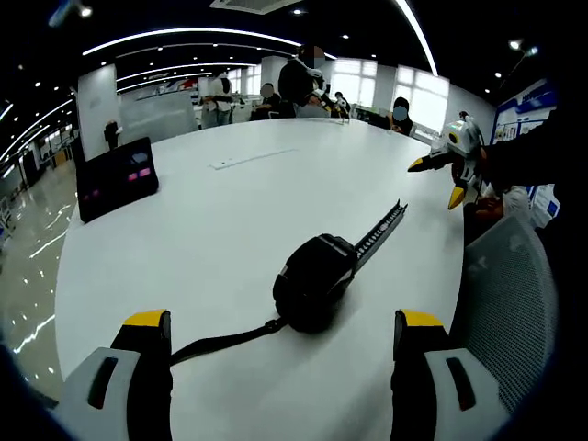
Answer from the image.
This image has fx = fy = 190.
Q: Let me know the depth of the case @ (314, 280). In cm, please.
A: Approximately 14.3 centimeters.
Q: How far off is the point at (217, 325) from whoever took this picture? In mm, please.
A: About 176 millimeters from the camera.
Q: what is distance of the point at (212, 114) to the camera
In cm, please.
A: 244.9 centimeters or so.
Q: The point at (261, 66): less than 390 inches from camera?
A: Yep
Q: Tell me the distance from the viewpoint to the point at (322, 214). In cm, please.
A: Maybe 34.7 centimeters.
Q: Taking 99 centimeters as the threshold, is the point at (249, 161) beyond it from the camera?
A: Nope
